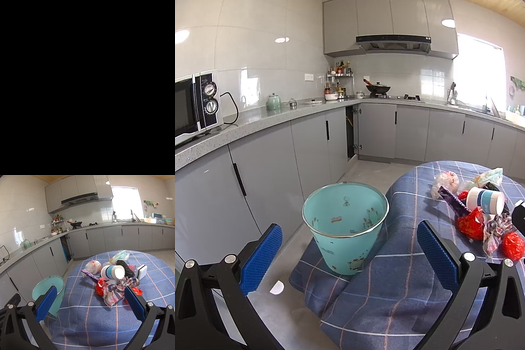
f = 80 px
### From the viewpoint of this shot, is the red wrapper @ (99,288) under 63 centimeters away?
yes

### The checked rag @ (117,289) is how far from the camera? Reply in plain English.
That's 27.0 centimeters.

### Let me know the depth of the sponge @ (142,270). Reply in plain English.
29.3 centimeters or so.

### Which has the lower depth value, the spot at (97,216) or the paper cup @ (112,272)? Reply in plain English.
The paper cup @ (112,272), it seems.

